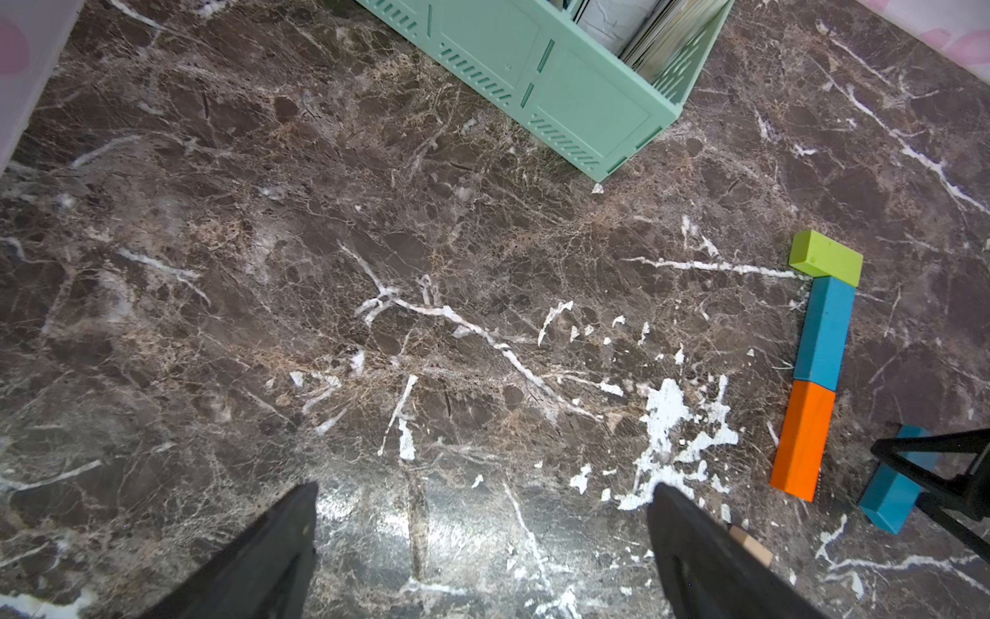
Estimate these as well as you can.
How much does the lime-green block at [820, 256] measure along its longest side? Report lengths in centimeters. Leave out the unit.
6.3
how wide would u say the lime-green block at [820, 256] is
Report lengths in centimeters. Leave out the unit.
3.3
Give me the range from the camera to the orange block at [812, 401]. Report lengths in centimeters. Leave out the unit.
29.1
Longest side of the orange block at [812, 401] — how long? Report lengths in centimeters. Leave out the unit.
8.8
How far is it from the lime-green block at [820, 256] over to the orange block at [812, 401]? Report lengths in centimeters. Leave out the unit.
11.7
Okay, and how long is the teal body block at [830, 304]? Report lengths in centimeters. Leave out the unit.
8.9
